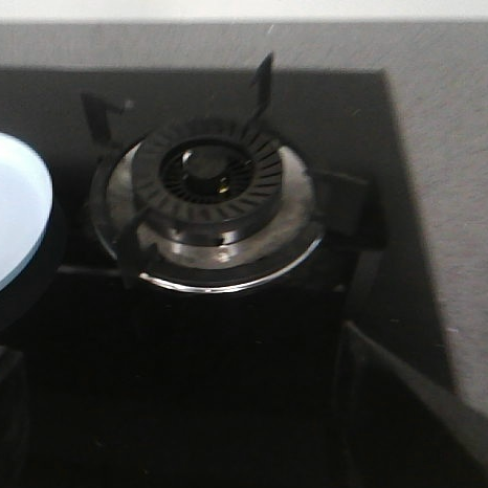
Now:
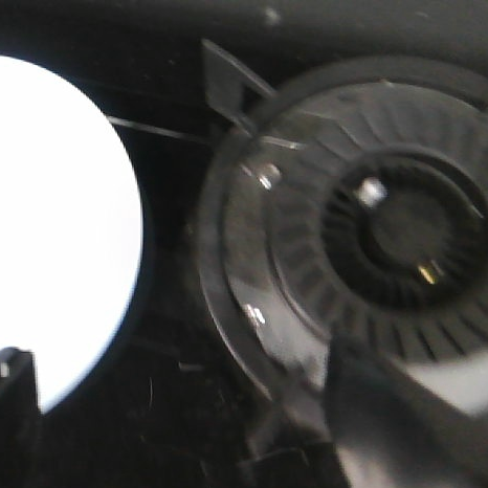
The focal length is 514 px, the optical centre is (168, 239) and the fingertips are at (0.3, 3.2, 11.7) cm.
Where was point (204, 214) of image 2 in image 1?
[94, 191]
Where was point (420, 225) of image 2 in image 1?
[212, 161]
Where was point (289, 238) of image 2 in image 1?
[140, 179]
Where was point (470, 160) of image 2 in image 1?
[234, 136]
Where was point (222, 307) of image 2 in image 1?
[108, 235]
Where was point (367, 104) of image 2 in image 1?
[177, 122]
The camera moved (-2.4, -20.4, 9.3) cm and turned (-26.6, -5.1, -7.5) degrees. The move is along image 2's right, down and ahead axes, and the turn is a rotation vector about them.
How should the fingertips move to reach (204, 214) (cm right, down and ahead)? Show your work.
Match in image 1: (94, 191)
Lens distortion: small
With the camera's turn undone = (94, 191) rotated by (26.6, 5.1, 7.5) degrees = (158, -87)
Disparity in y = -87 - 214 = -301 px
Pixels from centre = -87 - 239 = -326 px
Depth = (focal length * move down - pixels from centre * move ahead) / disparity = (514 * (-20.4) - (-326) * 9.3) / (-301) = (-10485.6 - (-3031.8)) / (-301) = -7453.8 / (-301) = 24.8 cm
Right of the camera = (x - centre x) * depth / focal length = (204 - 168) * 24.8 / 514 = 1.7 cm
Down from the camera = (y - centre y) * depth / focal length = (214 - 239) * 24.8 / 514 = -1.2 cm
Offset = (right, down, depth) - fingertips = (1.7, -1.2, 24.8) - (0.3, 3.2, 11.7) = (1.4, -4.4, 13.1) cm
If I closed now, would that point be between the fingertips? no
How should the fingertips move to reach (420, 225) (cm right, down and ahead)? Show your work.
Match in image 1: (212, 161)
Lens distortion: small
With the camera's turn undone = (212, 161) rotated by (26.6, 5.1, 7.5) degrees = (304, -115)
Disparity in y = -115 - 225 = -340 px
Pixels from centre = -115 - 239 = -354 px
Depth = (focal length * move down - pixels from centre * move ahead) / disparity = (514 * (-20.4) - (-354) * 9.3) / (-340) = (-10485.6 - (-3292.2)) / (-340) = -7193.4 / (-340) = 21.2 cm
Right of the camera = (x - centre x) * depth / focal length = (420 - 168) * 21.2 / 514 = 10.4 cm
Down from the camera = (y - centre y) * depth / focal length = (225 - 239) * 21.2 / 514 = -0.6 cm
Offset = (right, down, depth) - fingertips = (10.4, -0.6, 21.2) - (0.3, 3.2, 11.7) = (10.1, -3.8, 9.5) cm
If I closed now, would that point be between the fingertips? no
